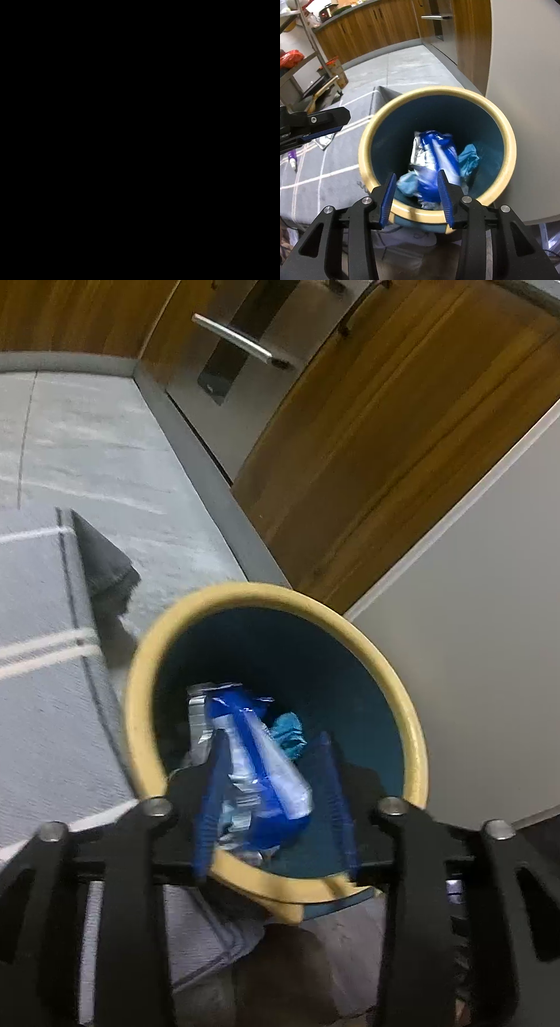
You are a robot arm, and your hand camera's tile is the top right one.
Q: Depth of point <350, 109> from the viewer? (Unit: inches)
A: 13.7 in.
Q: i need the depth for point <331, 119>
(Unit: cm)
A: 10.0 cm.
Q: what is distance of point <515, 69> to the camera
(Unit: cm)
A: 14.6 cm.
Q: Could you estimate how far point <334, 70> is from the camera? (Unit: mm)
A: 853 mm.
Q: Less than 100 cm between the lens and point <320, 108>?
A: Yes.
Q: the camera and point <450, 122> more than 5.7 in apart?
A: Yes.
